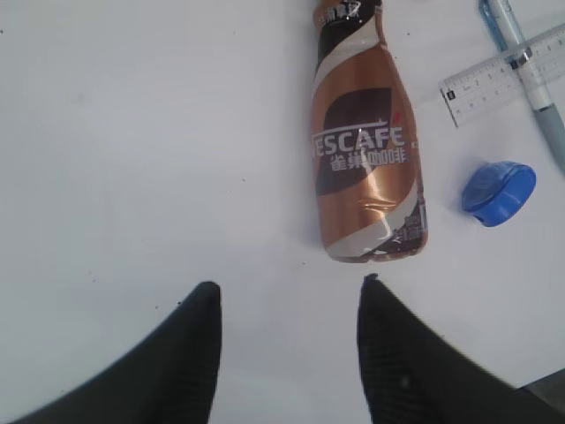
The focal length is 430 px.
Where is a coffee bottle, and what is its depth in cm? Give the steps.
Position in the image: (363, 155)
Opposite edges: (311, 135), (415, 123)
Span in the image = √((415 − 311)² + (135 − 123)²) = 105 px
Physical span ≈ 5.4 cm
Distance from the camera = focal length × physical span ÷ span in the image = 430 × 5.4 ÷ 105 = 22.1 cm
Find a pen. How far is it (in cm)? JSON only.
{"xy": [528, 62], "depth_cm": 27.2}
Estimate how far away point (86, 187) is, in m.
0.248
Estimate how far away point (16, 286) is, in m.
0.245
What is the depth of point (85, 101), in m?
0.246
